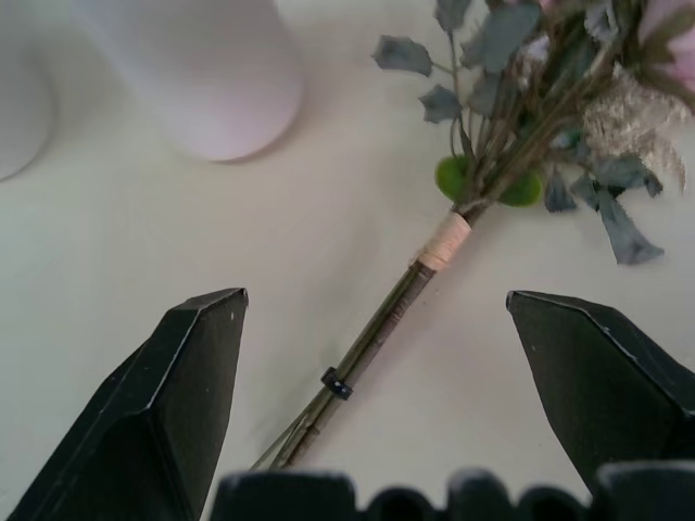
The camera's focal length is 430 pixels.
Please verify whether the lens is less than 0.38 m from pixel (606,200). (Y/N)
Y.
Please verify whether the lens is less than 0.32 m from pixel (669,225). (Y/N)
Y.
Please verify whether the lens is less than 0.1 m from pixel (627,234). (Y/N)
N.
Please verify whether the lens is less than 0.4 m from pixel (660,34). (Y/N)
Y.
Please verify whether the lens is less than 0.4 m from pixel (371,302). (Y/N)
Y.
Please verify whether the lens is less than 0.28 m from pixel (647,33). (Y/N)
Y.
